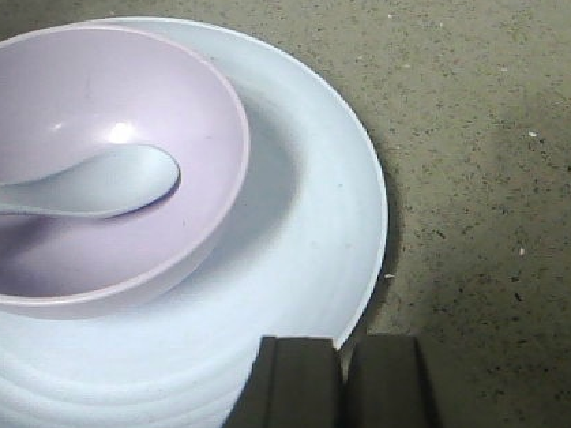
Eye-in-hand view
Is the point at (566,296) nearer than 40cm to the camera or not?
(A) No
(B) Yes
(B) Yes
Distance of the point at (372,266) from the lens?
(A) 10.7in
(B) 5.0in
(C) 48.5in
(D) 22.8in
(A) 10.7in
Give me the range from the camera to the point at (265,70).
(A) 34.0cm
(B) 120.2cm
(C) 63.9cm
(A) 34.0cm
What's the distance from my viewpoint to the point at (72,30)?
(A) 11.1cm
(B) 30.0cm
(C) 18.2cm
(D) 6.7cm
(B) 30.0cm
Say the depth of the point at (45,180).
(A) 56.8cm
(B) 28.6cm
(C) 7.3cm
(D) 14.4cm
(B) 28.6cm
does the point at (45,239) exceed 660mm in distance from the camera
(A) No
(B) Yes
(A) No
